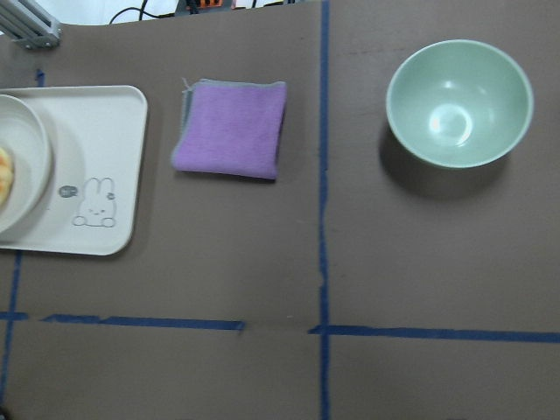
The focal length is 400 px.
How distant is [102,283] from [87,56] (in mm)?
316

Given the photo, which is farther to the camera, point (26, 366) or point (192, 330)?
point (26, 366)

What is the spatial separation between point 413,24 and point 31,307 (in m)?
0.583

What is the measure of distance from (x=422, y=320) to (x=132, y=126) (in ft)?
1.374

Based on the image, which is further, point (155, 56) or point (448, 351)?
point (155, 56)

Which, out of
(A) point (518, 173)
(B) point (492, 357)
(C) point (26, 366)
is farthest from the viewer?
(C) point (26, 366)

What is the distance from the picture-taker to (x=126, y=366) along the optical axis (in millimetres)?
466

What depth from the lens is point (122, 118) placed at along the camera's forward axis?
531mm

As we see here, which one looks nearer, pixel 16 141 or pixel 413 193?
pixel 413 193

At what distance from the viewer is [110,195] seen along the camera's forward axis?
0.512m

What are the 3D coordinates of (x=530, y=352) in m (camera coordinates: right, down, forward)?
(0.243, 0.140, 0.392)

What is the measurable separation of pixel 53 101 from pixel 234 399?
45.7 cm

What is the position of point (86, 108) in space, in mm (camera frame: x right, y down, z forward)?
(-262, -136, 544)

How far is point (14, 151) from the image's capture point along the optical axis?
54.6 cm

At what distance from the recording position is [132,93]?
53.2 centimetres

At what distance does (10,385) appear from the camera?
0.489 m

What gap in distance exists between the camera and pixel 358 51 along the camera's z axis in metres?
0.488

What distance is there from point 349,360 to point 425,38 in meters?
0.377

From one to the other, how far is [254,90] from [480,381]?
1.304ft

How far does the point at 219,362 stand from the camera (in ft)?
1.467

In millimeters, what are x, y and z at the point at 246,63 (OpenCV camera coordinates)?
(-44, -185, 514)

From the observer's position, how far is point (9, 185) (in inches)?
20.61

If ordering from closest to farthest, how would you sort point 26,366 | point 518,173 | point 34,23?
point 518,173 < point 26,366 < point 34,23
